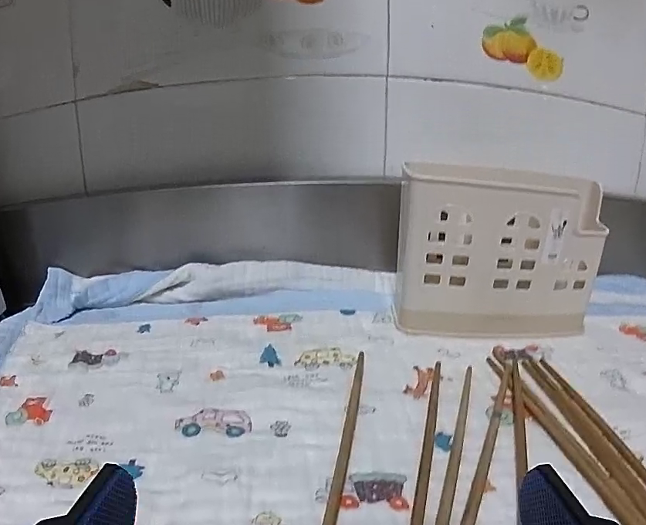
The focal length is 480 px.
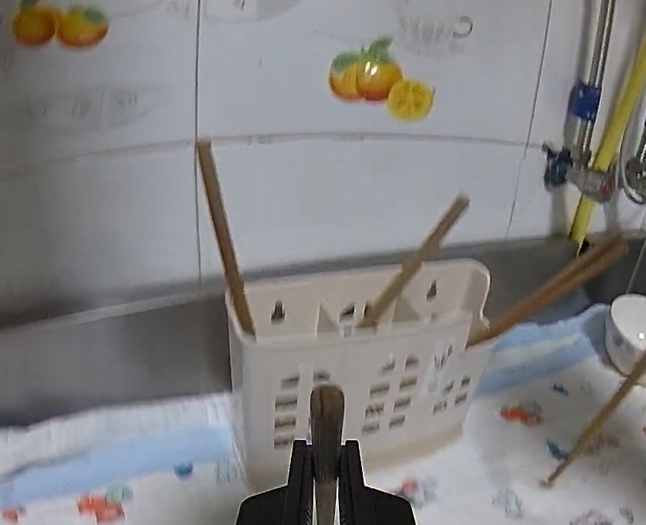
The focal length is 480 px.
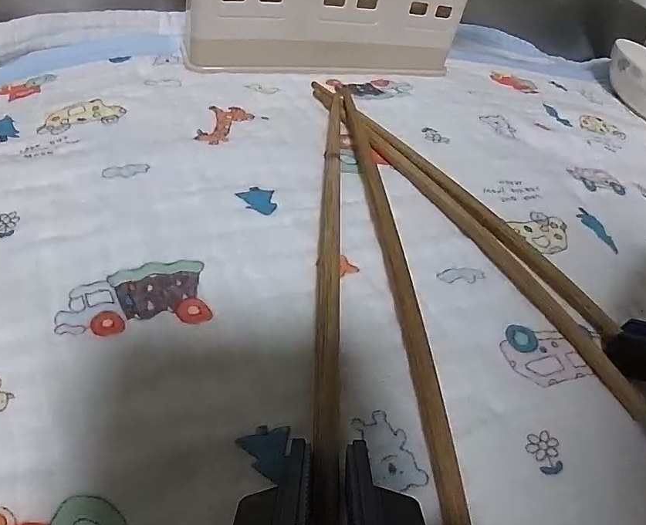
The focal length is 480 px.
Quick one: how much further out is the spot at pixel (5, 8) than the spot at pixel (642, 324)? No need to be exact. 98 mm
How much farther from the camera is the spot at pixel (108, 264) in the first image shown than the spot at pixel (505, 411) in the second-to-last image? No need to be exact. 76 mm
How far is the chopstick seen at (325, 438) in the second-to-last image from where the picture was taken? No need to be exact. 112 mm
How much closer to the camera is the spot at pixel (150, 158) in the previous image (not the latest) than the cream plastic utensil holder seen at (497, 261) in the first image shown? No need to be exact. 67 mm
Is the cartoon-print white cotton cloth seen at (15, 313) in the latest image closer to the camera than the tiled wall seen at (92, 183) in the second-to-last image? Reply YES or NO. YES
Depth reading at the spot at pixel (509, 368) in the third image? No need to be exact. 154 mm
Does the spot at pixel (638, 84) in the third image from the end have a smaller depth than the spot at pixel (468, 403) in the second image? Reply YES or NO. NO
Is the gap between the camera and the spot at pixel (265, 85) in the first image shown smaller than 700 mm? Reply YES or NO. YES
